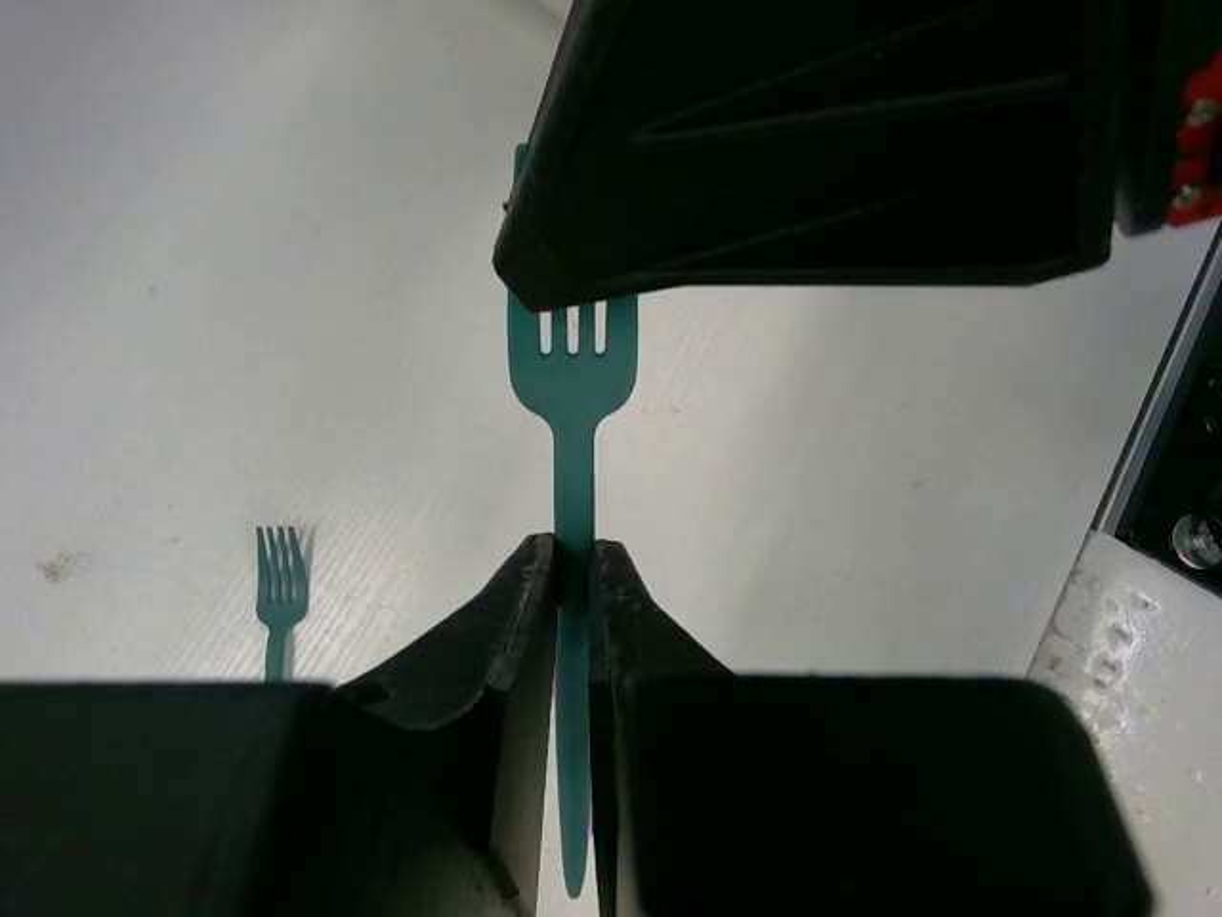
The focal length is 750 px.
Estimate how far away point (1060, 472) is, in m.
0.391
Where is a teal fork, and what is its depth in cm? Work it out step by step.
Location: (281, 602)
Edge pixels: (256, 604), (308, 604)
Span in the image = 308 - 256 = 52 px
True span ≈ 2.4 cm
Distance = focal length · true span / span in the image = 750 · 2.4 / 52 = 34.6 cm
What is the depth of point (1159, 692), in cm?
37.5
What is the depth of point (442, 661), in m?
0.085
